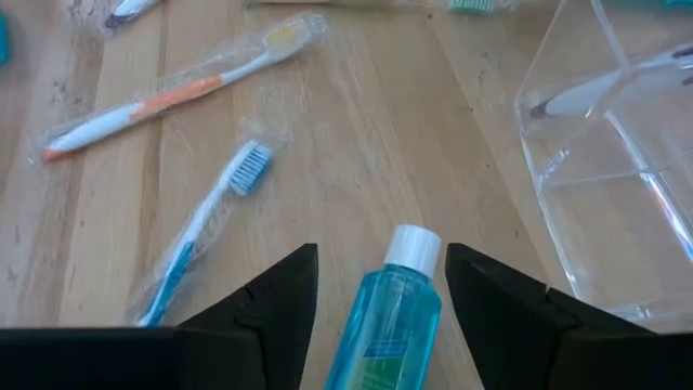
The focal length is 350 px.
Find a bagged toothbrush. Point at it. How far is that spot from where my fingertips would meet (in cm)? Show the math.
Where the fingertips would meet: at (382, 255), depth ≈ 10.9 cm
Bagged toothbrush: at (261, 50), depth ≈ 23.1 cm
Forward = object depth - fingertip depth = 23.1 - 10.9 = 12.2 cm
Right of the fingertips ≈ -6.8 cm
Down from the fingertips ≈ -11.5 cm
Distance = √(forward² + right² + down²) = √(12.2² + (-6.8)² + (-11.5)²) = 18.1 cm
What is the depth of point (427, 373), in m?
0.15
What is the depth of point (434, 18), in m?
0.24
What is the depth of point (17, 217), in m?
0.20
